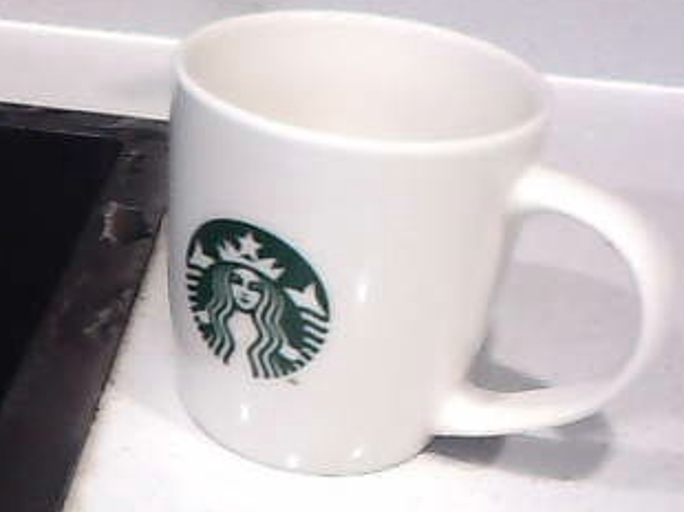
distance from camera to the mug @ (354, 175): 0.199 m
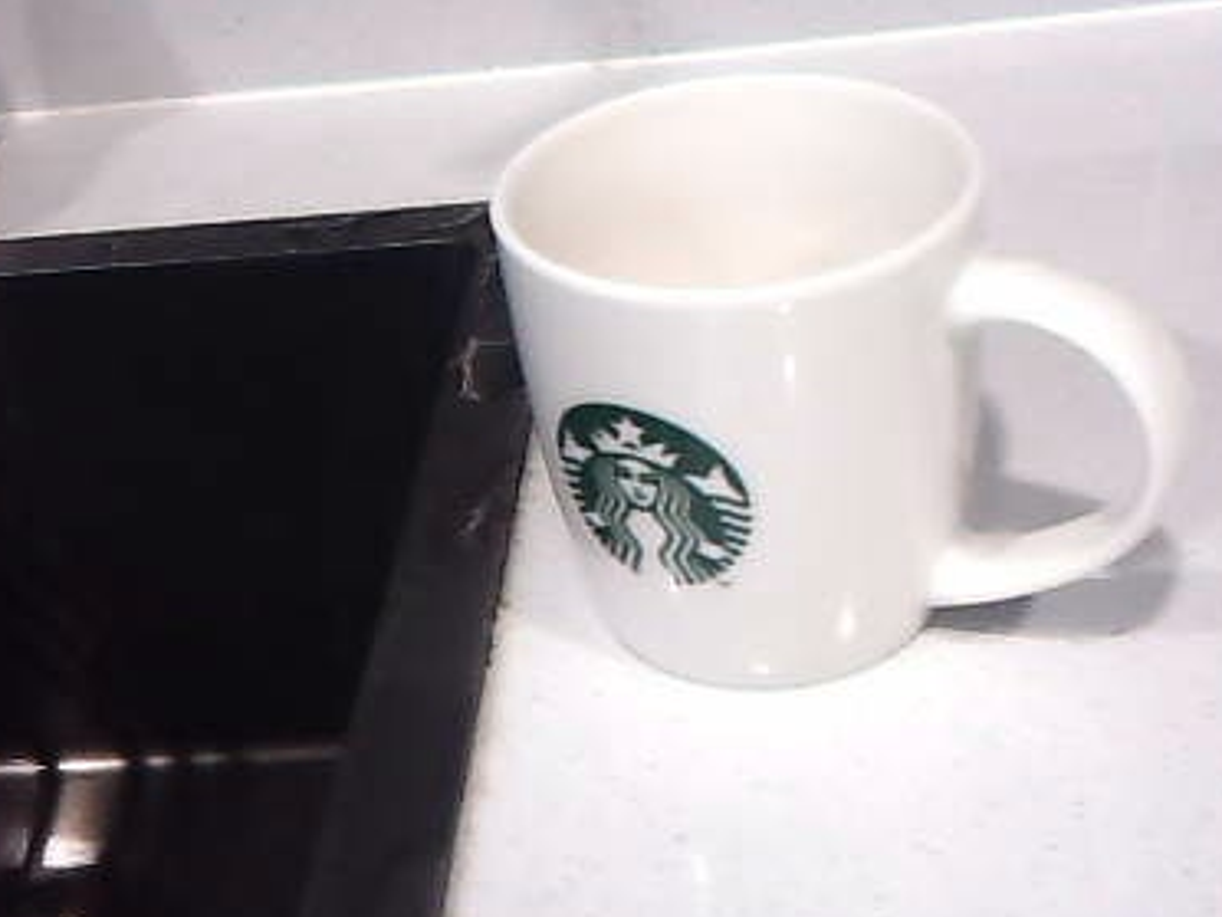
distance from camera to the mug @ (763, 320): 0.231 m
